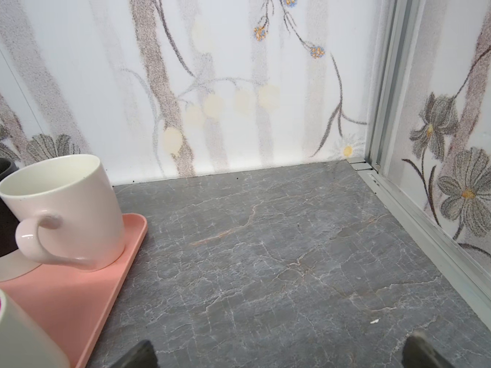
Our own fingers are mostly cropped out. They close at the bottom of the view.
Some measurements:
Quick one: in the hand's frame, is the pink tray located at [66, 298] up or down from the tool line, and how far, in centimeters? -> It's 9.9 cm down in the gripper's frame.
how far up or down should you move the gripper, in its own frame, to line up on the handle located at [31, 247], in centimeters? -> Go 2.5 cm down.
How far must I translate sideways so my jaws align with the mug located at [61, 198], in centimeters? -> Maybe 18.8 cm to the left.
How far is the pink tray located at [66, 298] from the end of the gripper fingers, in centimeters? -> Something like 26.8 cm.
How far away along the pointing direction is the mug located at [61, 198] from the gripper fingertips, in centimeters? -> 14.0 cm ahead.
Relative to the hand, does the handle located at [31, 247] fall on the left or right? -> From what I can see, left.
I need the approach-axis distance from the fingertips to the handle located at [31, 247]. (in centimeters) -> Looks like 10.5 cm.
